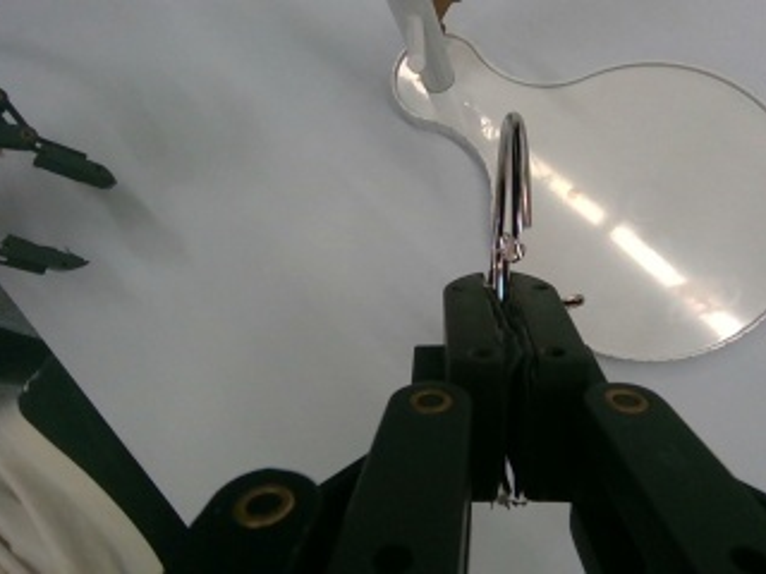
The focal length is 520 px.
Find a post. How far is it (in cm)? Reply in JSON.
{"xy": [420, 41], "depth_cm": 26.2}
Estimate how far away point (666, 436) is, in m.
0.066
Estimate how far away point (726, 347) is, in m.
0.283
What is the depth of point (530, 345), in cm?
8.8
